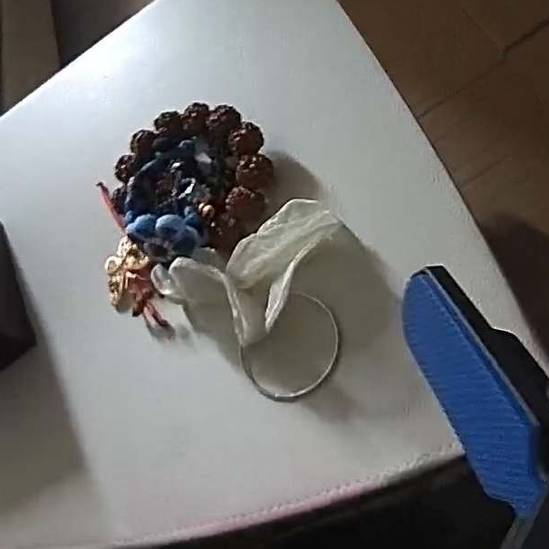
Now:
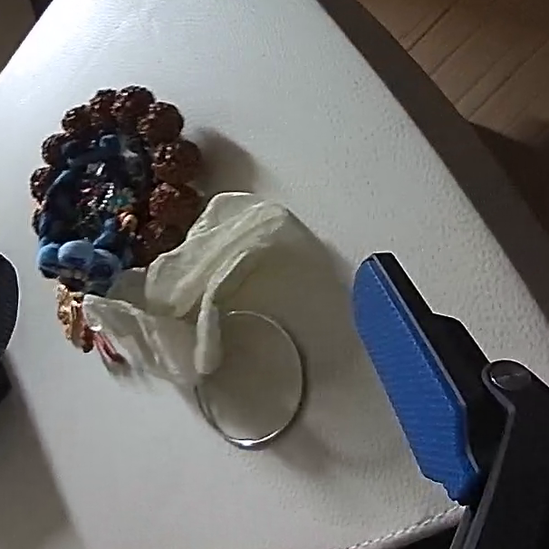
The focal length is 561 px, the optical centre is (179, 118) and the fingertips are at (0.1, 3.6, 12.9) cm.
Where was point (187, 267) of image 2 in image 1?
[264, 250]
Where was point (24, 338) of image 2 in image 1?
[58, 302]
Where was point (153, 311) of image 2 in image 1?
[231, 280]
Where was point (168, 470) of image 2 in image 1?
[198, 419]
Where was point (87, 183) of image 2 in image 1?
[164, 175]
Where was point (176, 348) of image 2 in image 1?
[246, 311]
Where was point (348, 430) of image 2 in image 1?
[371, 389]
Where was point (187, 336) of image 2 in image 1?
[251, 304]
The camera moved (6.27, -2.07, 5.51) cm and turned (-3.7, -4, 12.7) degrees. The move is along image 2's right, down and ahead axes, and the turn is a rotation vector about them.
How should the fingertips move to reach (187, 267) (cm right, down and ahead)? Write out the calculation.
Match in image 1: (264, 250)
Lens distortion: small
Without the rotation = (264, 250) rotated by (3.7, 4, -12.7) degrees = (326, 188)
Parallax in x = 326 − 187 = 139 px
Pixels from centre = 326 − 179 = 147 px
Depth = (focal length × move right − pixels from centre × move ahead) ÷ parallax = (561 × 6.27 − 147 × 5.51) ÷ 139 = (3517.47 − 809.97) ÷ 139 = 2707.5 ÷ 139 = 19.5 cm
Right of the camera = (x − centre x) × depth ÷ focal length = (187 − 179) × 19.5 ÷ 561 = 0.3 cm
Down from the camera = (y − centre y) × depth ÷ focal length = (267 − 118) × 19.5 ÷ 561 = 5.2 cm
From the fingertips = (right, down, depth) − fingertips = (0.3, 5.2, 19.5) − (0.1, 3.6, 12.9) = (0.2, 1.6, 6.6) cm
Between the fingers? no
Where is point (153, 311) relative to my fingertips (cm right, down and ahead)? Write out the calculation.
Match in image 1: (231, 280)
Lens distortion: small
Without the rotation = (231, 280) rotated by (3.7, 4, -12.7) degrees = (300, 224)
Parallax in x = 300 − 153 = 147 px
Pixels from centre = 300 − 179 = 121 px
Depth = (focal length × move right − pixels from centre × move ahead) ÷ parallax = (561 × 6.27 − 121 × 5.51) ÷ 147 = (3517.47 − 666.71) ÷ 147 = 2850.76 ÷ 147 = 19.4 cm
Right of the camera ≈ -0.9 cm
Down from the camera ≈ 6.9 cm
From the fingertips = (right, down, depth) − fingertips = (-0.9, 6.9, 19.4) − (0.1, 3.6, 12.9) = (-1.0, 3.3, 6.5) cm
Between the fingers? no
